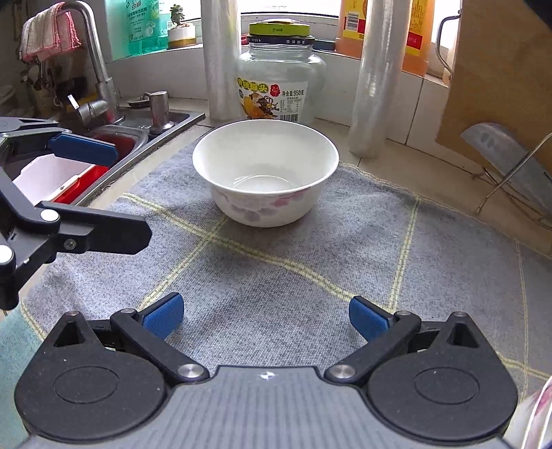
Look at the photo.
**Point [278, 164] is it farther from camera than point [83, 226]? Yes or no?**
Yes

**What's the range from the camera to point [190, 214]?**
212 mm

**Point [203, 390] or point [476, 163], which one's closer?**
Point [203, 390]

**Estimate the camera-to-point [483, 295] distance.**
157 mm

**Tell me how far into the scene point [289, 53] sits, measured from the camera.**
230 mm

